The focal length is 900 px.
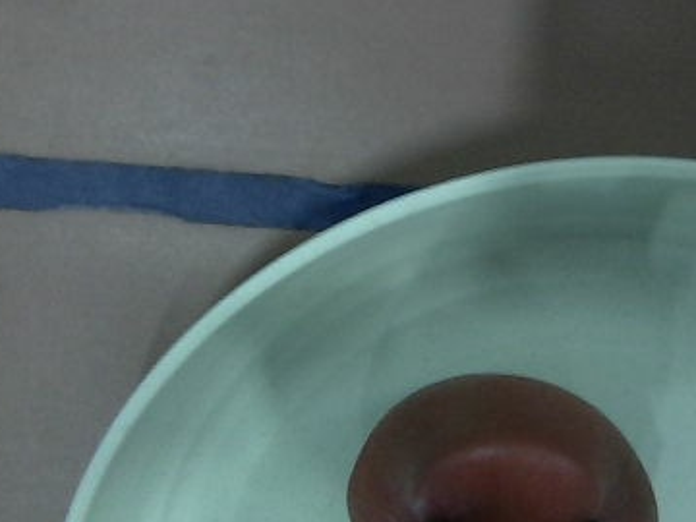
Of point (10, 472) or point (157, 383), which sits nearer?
point (157, 383)

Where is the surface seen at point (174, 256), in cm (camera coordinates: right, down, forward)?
(-3.2, -0.1, 17.2)

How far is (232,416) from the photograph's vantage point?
169 mm

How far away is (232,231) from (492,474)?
0.215 feet

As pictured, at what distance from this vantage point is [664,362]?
6.67 inches

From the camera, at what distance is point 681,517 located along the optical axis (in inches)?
7.07

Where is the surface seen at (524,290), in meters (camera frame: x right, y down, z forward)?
(0.033, 0.006, 0.165)

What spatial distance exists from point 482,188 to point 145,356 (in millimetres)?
78

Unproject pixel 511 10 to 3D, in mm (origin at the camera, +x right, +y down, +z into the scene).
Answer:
(29, -45, 158)

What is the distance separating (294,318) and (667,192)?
67 millimetres

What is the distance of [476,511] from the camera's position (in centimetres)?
14.5

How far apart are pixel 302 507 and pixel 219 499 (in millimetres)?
16

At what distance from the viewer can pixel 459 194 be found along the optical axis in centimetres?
13.9

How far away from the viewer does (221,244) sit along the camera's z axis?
0.562 feet

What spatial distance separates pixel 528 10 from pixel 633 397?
0.077 metres

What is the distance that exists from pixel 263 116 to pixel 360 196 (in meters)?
0.023

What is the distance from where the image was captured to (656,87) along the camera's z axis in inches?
6.32

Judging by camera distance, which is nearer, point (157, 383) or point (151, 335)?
point (157, 383)

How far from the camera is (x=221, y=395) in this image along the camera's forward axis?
16.4 cm

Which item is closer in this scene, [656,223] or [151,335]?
[656,223]

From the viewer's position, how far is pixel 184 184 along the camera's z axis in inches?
6.63
